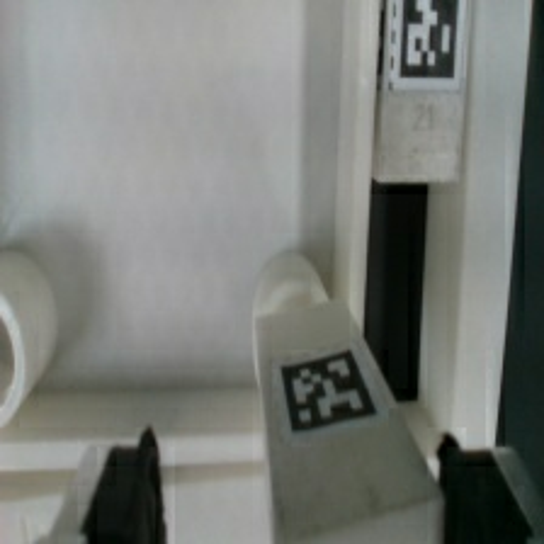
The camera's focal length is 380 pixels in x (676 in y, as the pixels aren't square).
(1) Quick one: depth of the surface at (227, 112)? Give it in inches. Digits only.
Solution: 6.1
(2) I'm wondering how far the surface at (227, 112) is from the surface at (452, 231). Give it in inches. Digits only.
Solution: 3.6
(3) Quick sanity check: the surface at (253, 112) more than 14 in out from the camera?
Solution: Nope.
(4) How far from the camera would you say the surface at (452, 231) is? Give it in inches. Digits only.
Solution: 5.9
